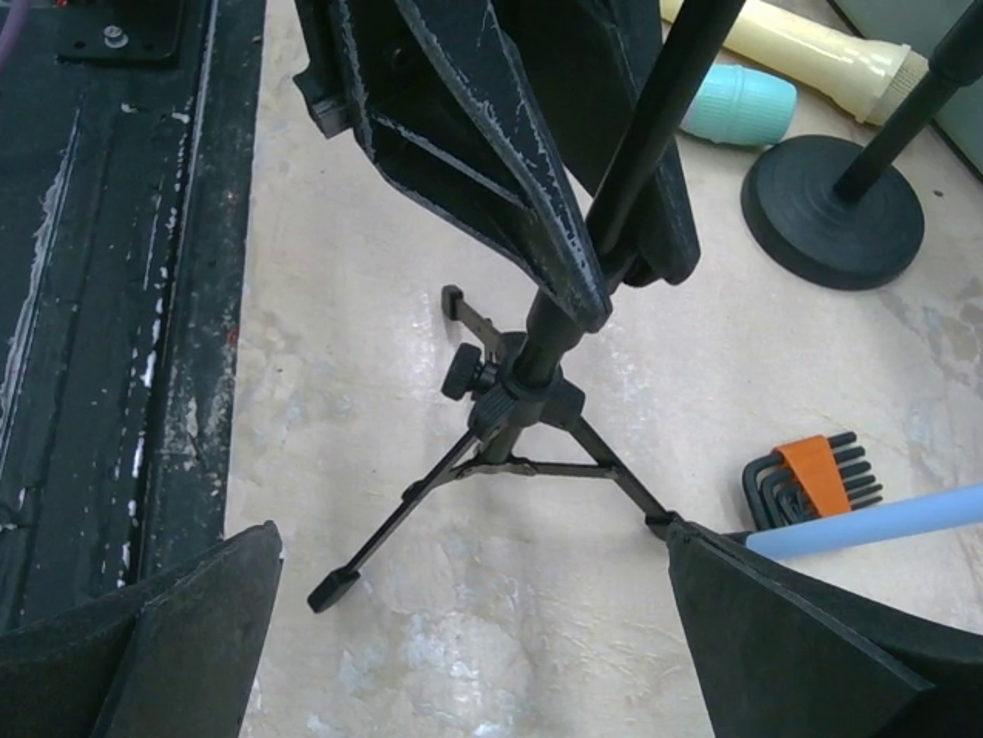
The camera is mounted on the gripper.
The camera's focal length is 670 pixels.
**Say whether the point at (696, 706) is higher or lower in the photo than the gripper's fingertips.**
lower

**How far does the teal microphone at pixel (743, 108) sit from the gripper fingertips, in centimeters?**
approximately 36.0 cm

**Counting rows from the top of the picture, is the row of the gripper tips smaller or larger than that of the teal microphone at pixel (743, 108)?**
larger

